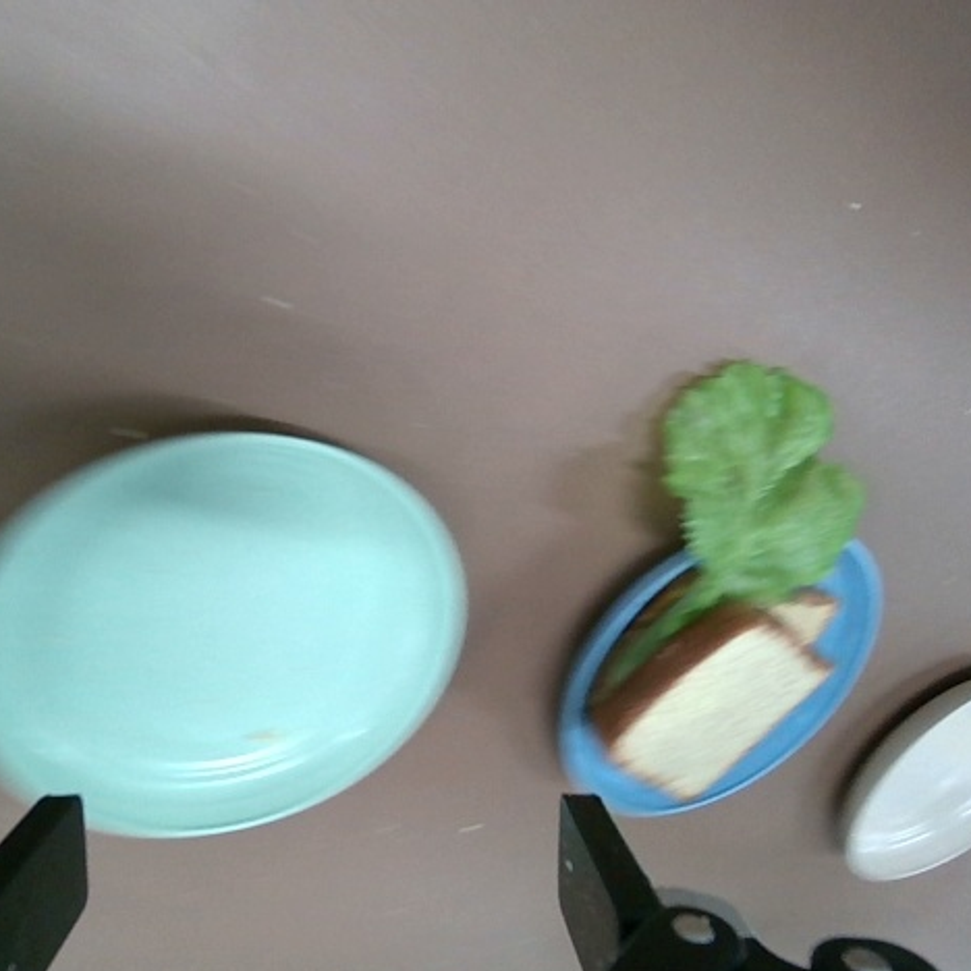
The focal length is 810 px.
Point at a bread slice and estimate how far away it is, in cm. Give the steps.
Position in the image: (735, 673)
Opposite edges: (627, 769), (781, 627)
Apparent size = √((781 − 627)² + (769 − 627)²) = 209 px
Actual size ≈ 10.6 cm
Depth = focal length × actual size ÷ apparent size = 810 × 10.6 ÷ 209 = 41.1 cm
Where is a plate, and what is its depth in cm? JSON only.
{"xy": [210, 627], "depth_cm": 34.2}
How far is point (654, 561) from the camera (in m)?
0.419
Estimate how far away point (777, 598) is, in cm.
40.7
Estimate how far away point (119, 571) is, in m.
0.315
